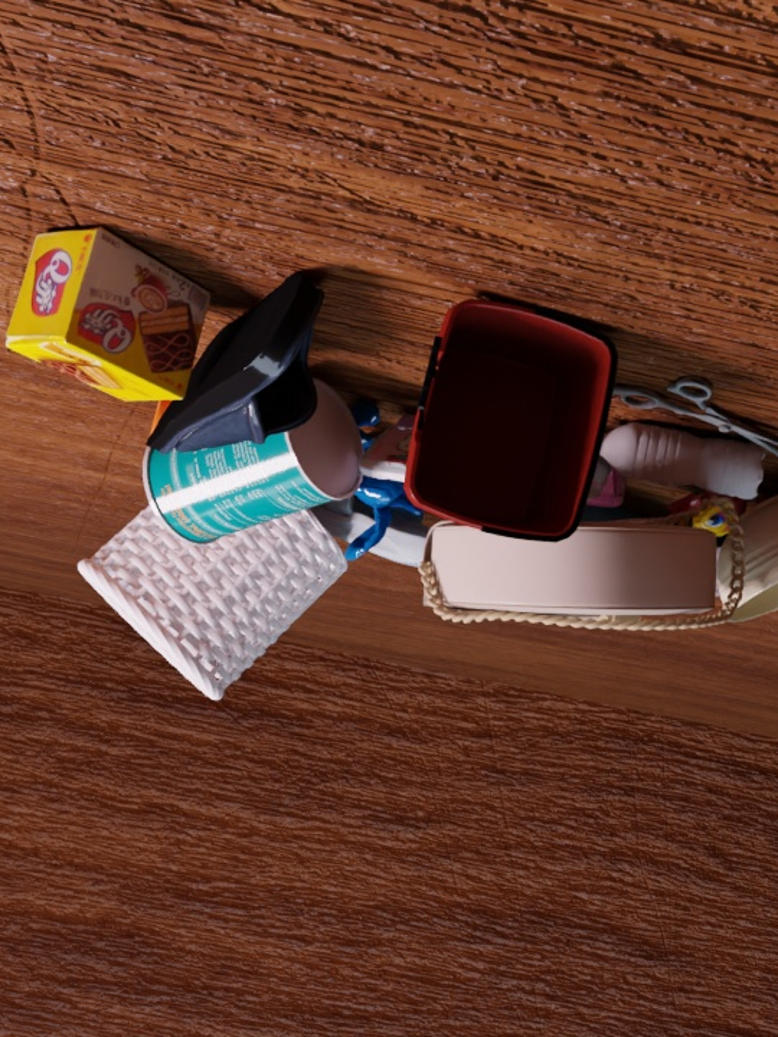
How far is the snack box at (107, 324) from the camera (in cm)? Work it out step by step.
Edges: (22, 279), (197, 358)
True span ≈ 12.9 cm
Apparent span = √((197 − 22)² + (358 − 279)²) = 192 px
Focal length ≈ 1320 px
Depth = focal length × true span / apparent span = 1320 × 12.9 / 192 = 88.7 cm
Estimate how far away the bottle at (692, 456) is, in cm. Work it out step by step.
Edges: (601, 446), (763, 475)
True span ≈ 12.9 cm
Apparent span = √((763 − 601)² + (475 − 446)²) = 165 px
Depth = focal length × true span / apparent span = 1320 × 12.9 / 165 = 103.2 cm
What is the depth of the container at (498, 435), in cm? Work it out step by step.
Edges: (536, 313), (482, 530)
True span ≈ 14.4 cm
Apparent span = √((536 − 482)² + (530 − 313)²) = 224 px
Depth = focal length × true span / apparent span = 1320 × 14.4 / 224 = 84.9 cm
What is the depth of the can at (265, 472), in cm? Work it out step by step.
Edges: (153, 508), (357, 427)
True span ≈ 17.7 cm
Apparent span = √((357 − 153)² + (508 − 427)²) = 219 px
Depth = focal length × true span / apparent span = 1320 × 17.7 / 219 = 106.7 cm
